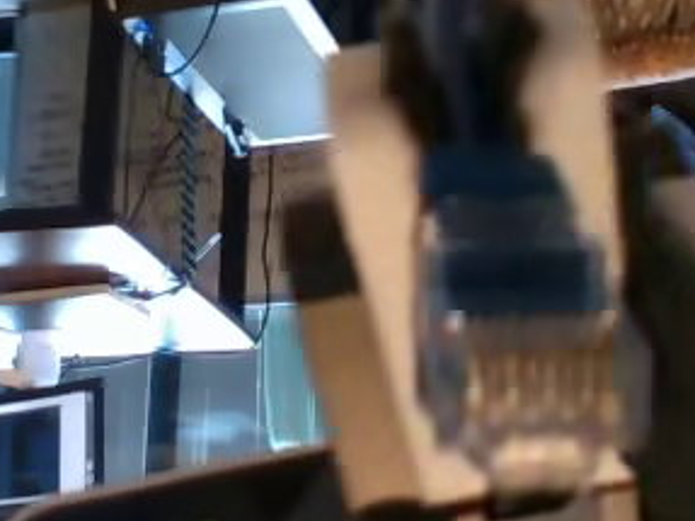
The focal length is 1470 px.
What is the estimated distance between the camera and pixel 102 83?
5.731 ft

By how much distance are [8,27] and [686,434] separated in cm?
270.2

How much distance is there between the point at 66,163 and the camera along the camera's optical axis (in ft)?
8.46

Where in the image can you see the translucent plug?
[517, 316]

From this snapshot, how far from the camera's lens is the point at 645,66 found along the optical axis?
51.76 inches

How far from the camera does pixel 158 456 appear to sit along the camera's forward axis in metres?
2.60

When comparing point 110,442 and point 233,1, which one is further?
point 110,442

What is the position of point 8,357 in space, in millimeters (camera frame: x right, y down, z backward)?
(-497, 142, -2156)

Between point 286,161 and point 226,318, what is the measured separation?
17.51 inches

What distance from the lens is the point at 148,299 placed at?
1952 millimetres

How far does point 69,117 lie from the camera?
260.5cm

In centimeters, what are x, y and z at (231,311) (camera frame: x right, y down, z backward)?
(-16.9, 7.4, -213.7)

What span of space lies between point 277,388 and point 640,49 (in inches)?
69.23

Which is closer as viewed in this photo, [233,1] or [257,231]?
[233,1]

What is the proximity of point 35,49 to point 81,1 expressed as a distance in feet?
0.41

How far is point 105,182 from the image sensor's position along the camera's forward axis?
5.576 ft

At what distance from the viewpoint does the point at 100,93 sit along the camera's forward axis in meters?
1.74

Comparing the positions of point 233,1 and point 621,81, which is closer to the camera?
point 621,81
